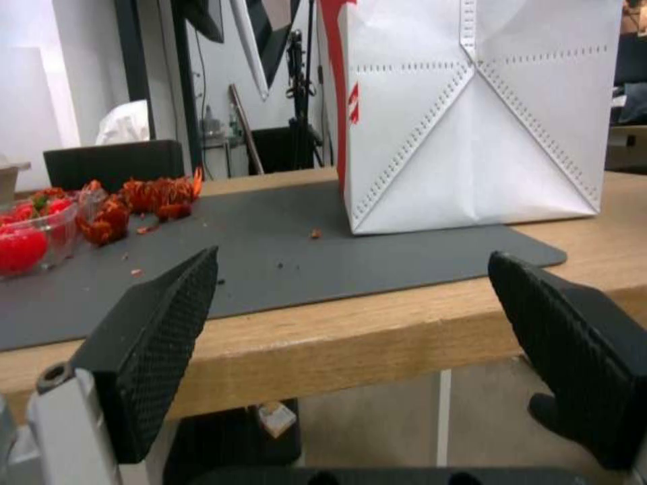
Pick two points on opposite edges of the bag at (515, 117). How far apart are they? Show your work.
Real span ≈ 19.8 cm
Edges: (346, 117), (609, 117)
Span in the image = 609 - 346 = 263 px
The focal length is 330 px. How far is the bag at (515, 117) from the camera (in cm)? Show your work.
Distance from the camera = focal length × real span / span in the image = 330 × 19.8 / 263 = 24.8 cm
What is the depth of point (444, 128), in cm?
25.3
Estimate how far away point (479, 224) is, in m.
0.27
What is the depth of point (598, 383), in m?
0.07
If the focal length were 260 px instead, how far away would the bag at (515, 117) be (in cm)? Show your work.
Distance from the camera = focal length × real span / span in the image = 260 × 19.8 / 263 = 19.6 cm
